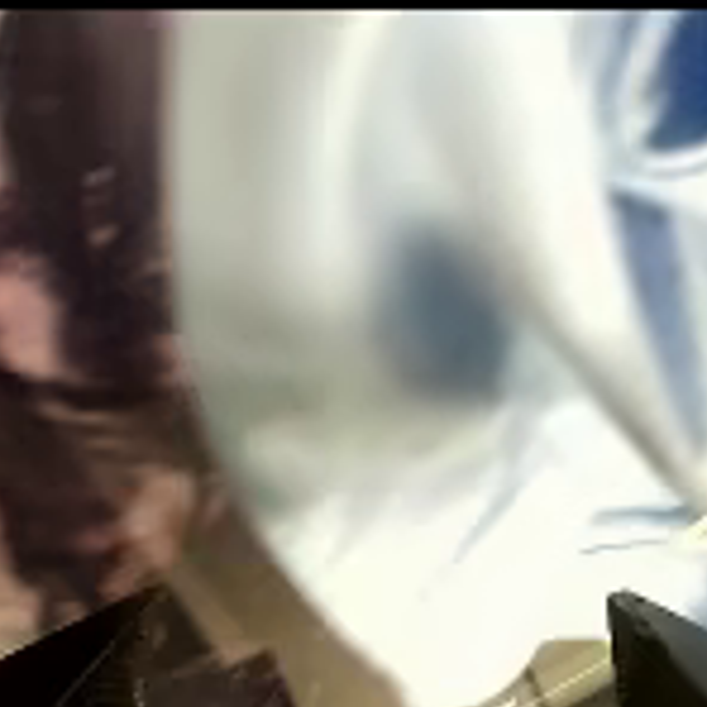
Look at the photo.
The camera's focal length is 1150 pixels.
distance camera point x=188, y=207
~14.4 centimeters

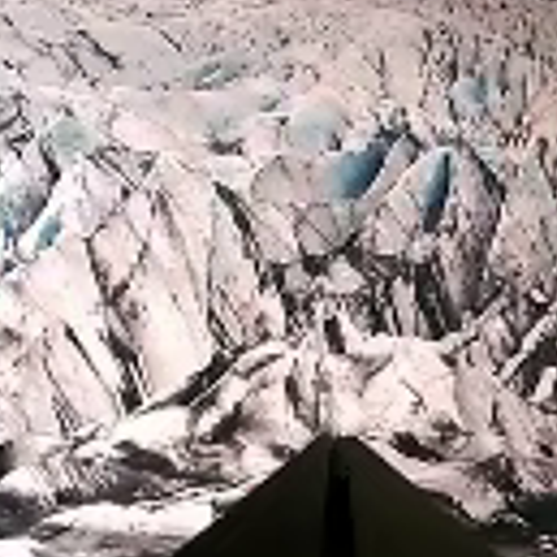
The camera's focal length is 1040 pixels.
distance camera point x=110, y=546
~46.4 centimeters

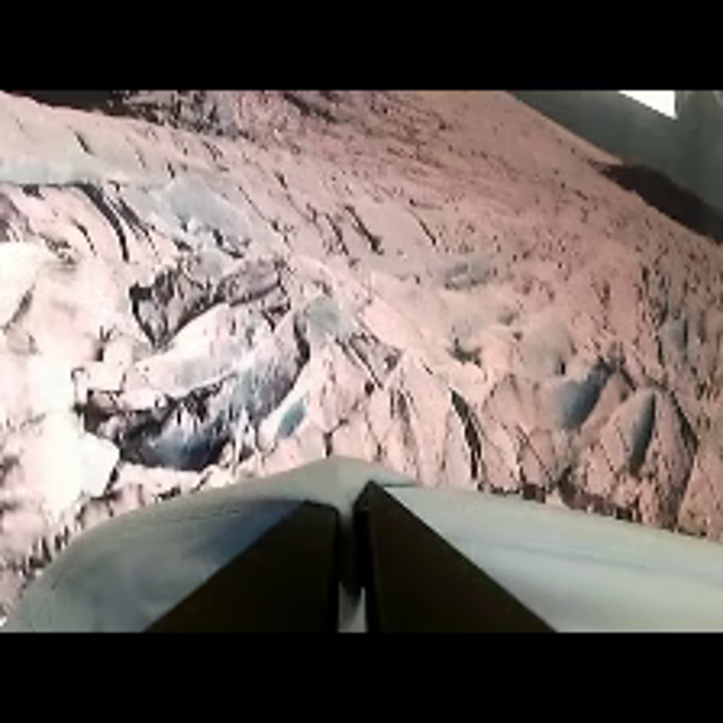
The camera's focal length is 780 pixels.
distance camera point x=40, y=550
~27.3 centimeters

